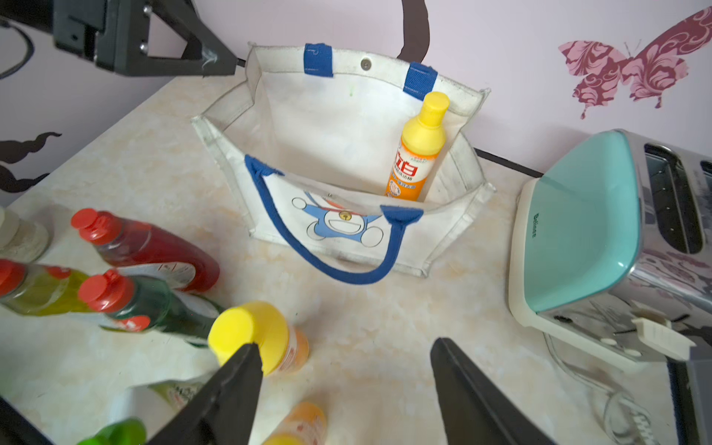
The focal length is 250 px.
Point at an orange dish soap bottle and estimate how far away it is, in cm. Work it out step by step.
Pixel: (424, 136)
Edge pixels: (400, 140), (439, 151)
Size in pixels = √((439 − 400)² + (151 − 140)²) = 41 px
Real size ≈ 4.9 cm
Distance = focal length × real size / size in pixels = 250 × 4.9 / 41 = 29.9 cm
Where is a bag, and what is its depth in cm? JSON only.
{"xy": [300, 136], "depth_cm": 43.1}
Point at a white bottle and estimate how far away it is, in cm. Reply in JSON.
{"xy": [154, 402], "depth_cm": 21.8}
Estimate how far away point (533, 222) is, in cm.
42.5
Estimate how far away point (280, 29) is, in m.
0.604
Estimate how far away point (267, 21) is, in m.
0.602
